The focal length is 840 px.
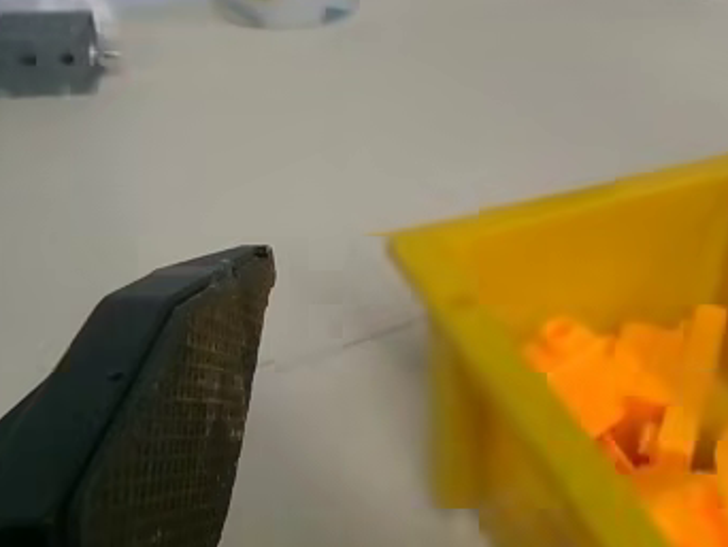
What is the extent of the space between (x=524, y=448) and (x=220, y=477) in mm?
93

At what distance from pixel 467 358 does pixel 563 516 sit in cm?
4.2

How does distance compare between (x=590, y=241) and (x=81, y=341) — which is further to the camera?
(x=590, y=241)

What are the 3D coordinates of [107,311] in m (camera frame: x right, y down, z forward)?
(-0.023, 0.003, 0.081)

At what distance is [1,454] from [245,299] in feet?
0.111

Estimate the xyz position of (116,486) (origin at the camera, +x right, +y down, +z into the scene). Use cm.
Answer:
(-1.8, 1.6, 6.6)

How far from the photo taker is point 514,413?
0.168 m

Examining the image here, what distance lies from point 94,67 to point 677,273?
34.9 centimetres

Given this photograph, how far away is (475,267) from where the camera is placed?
0.224m

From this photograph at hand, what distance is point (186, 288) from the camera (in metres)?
0.085

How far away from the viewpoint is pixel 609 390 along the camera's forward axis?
8.51 inches

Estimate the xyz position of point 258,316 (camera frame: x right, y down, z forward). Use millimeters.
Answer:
(-12, 5, 101)

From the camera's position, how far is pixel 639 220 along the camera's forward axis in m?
0.234

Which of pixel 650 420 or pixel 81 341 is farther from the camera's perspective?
pixel 650 420

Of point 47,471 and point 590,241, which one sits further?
point 590,241

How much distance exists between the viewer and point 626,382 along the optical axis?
0.220 metres

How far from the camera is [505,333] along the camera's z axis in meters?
0.188

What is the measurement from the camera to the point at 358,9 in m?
0.554

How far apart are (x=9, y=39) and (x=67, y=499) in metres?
0.455

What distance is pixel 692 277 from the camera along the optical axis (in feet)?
0.823
